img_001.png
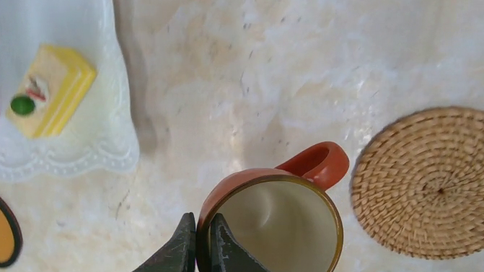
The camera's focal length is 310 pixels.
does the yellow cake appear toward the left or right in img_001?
left
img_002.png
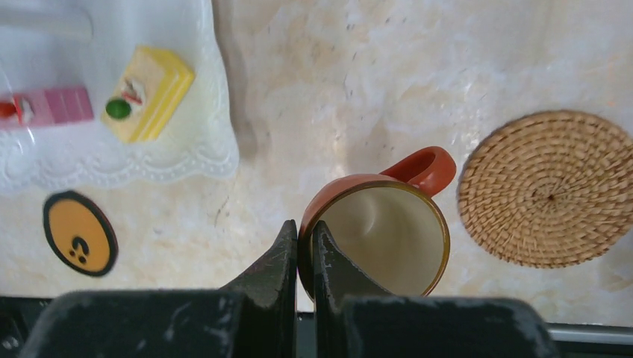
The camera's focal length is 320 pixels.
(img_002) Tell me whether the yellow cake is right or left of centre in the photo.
left
